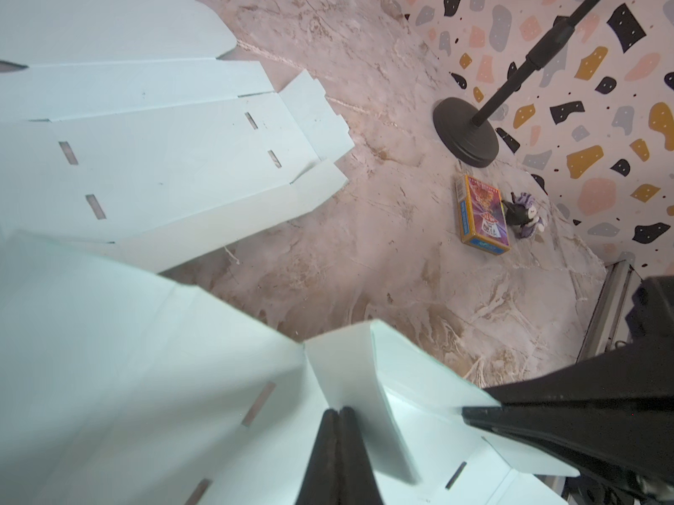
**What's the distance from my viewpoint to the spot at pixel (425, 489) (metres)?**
0.164 metres

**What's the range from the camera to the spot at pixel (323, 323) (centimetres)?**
23.1 centimetres

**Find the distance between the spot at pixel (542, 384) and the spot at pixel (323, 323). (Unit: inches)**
5.9 inches

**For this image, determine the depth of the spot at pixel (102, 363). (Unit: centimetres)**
7.8 centimetres

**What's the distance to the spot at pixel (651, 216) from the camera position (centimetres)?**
45.9 centimetres

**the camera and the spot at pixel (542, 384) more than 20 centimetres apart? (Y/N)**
N

